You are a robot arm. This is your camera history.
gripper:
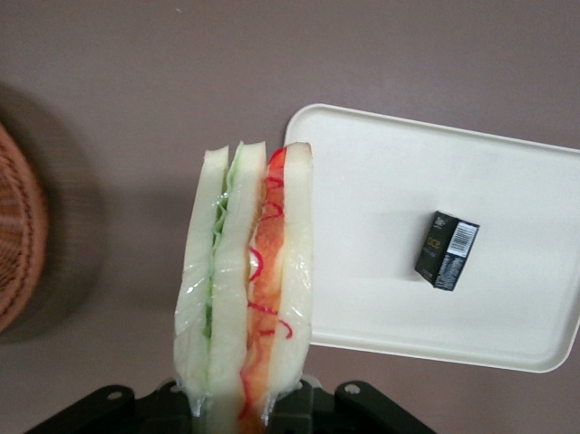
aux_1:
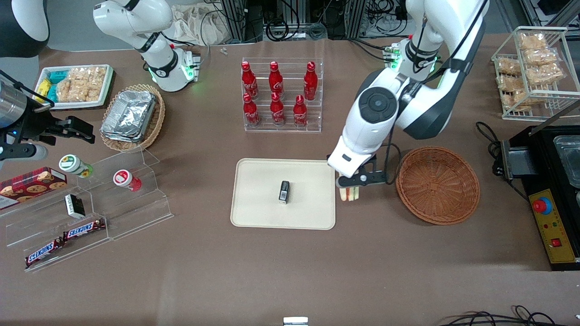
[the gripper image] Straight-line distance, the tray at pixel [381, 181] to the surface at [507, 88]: 16.4cm.
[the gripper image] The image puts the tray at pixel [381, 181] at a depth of 38.4cm.
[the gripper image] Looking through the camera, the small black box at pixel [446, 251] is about 34.9cm away.
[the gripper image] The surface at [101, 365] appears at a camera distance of 41.6cm.
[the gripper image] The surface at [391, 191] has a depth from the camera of 38.6cm.
